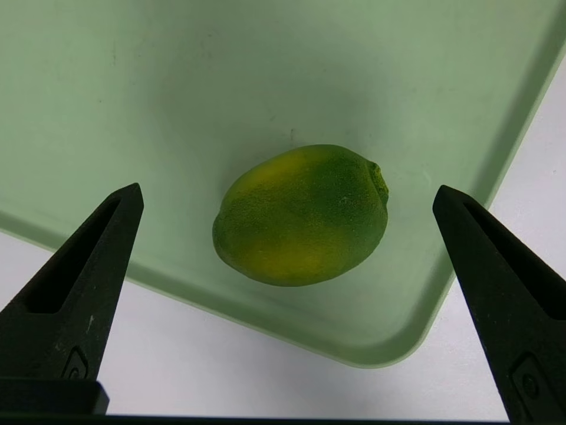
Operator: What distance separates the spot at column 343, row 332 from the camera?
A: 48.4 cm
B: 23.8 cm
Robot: B
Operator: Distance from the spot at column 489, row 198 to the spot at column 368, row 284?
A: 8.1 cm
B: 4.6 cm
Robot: A
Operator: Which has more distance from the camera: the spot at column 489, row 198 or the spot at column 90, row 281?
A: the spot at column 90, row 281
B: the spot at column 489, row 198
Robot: B
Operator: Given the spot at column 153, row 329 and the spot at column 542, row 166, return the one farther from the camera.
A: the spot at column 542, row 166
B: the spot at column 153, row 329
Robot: B
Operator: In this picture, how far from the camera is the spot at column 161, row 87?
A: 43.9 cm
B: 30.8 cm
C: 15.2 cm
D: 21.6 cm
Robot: D
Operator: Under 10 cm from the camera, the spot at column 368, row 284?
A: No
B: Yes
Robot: A
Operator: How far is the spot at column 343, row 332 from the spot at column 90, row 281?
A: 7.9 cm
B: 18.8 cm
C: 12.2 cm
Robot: B
